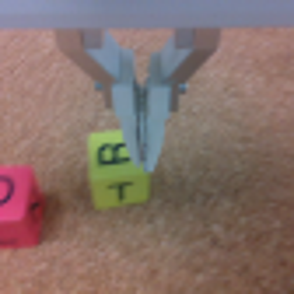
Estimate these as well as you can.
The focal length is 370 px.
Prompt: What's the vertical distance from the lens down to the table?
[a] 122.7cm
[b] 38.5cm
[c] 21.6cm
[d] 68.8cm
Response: c

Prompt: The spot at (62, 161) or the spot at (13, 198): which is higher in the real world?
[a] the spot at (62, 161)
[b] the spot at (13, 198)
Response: b

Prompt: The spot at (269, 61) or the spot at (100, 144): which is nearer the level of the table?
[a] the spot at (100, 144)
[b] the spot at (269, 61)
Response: b

